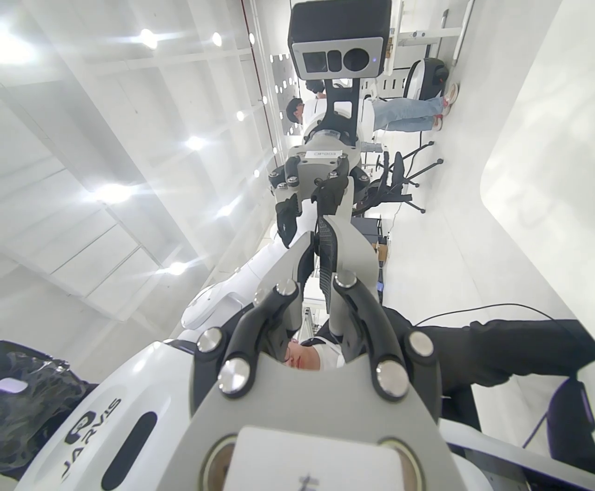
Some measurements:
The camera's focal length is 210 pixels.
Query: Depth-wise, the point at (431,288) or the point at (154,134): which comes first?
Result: The point at (431,288).
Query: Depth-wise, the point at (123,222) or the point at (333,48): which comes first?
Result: The point at (333,48).
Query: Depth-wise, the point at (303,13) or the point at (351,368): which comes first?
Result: The point at (351,368).
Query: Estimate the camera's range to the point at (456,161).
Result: 6.2 ft.
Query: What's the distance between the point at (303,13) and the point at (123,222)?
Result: 13.7 ft.
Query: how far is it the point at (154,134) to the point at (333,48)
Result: 14.2 ft.
